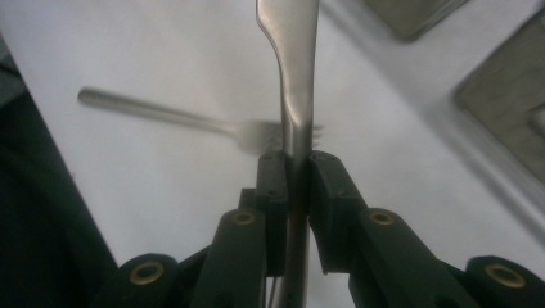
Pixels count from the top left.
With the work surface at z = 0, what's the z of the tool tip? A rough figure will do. 69 mm
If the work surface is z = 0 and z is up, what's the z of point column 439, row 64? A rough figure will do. 0 mm
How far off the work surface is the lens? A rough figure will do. 180 mm
